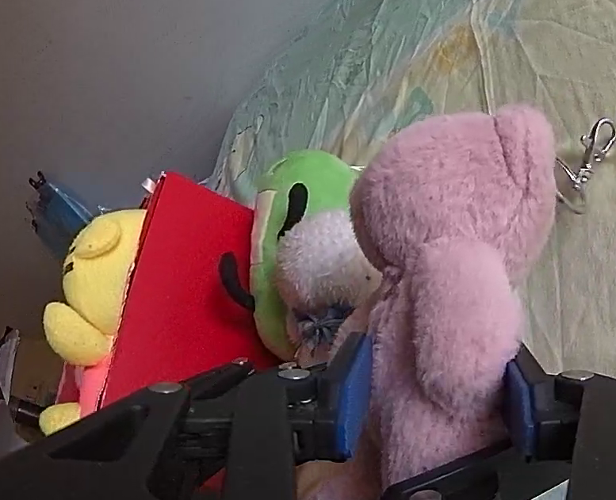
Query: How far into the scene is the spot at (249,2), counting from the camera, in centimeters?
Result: 75.0
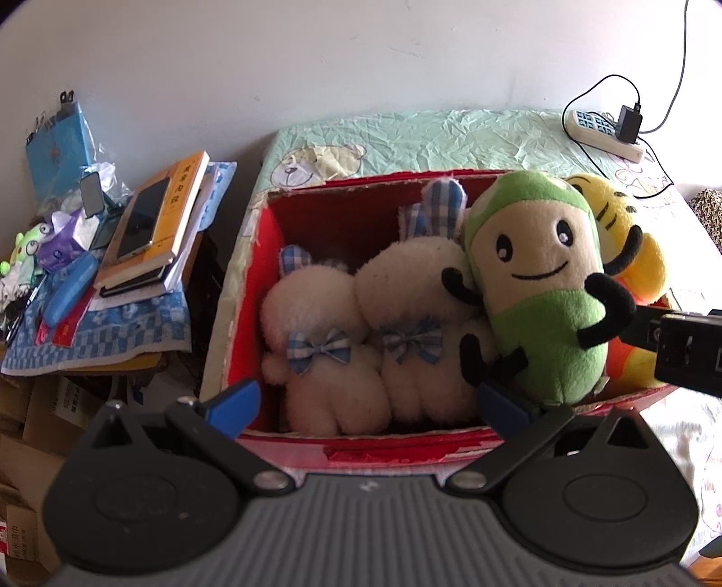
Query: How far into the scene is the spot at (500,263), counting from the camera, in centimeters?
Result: 15.4
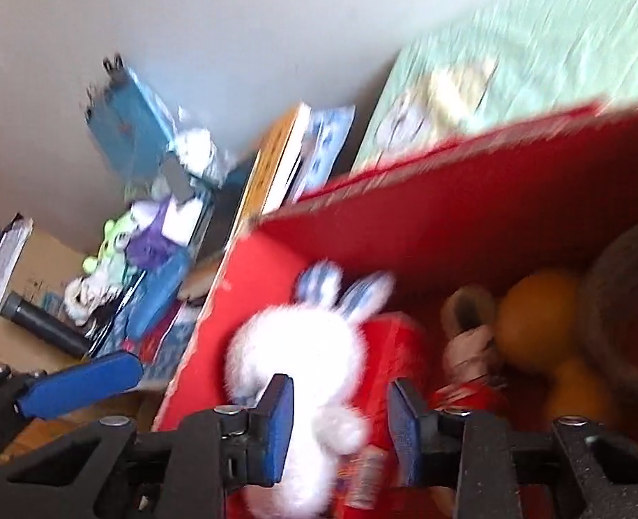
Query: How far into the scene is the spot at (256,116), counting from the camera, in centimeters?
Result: 88.6
